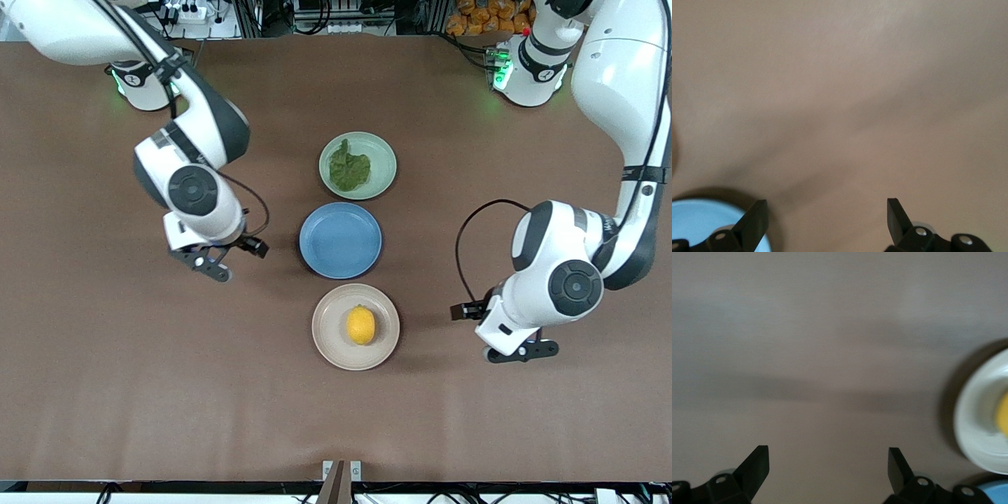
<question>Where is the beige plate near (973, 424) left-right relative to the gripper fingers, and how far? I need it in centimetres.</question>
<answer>Something like 19.7 cm to the right.</answer>
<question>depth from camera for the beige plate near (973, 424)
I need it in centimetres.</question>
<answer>It's roughly 28.6 cm from the lens.</answer>
